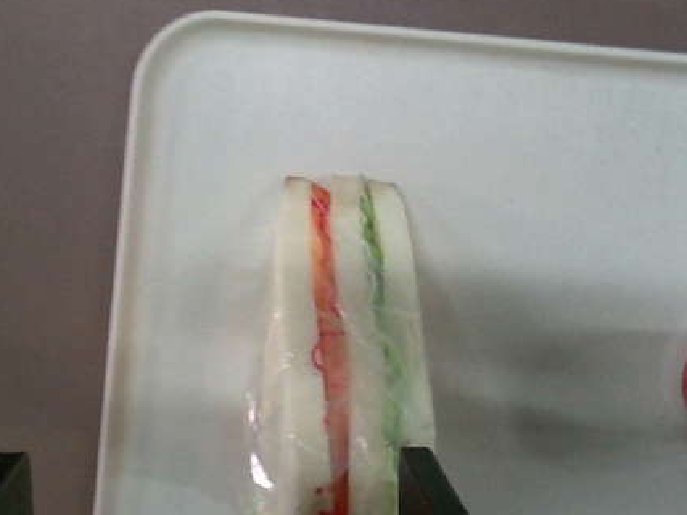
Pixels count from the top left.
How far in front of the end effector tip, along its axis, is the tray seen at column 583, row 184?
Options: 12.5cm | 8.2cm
8.2cm

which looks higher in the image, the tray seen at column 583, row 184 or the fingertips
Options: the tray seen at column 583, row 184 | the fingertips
the tray seen at column 583, row 184

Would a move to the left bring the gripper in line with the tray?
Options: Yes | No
No

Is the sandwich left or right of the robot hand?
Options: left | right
right

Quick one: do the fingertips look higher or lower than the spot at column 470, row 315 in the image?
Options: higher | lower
lower

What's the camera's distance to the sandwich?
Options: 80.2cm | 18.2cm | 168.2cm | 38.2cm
18.2cm

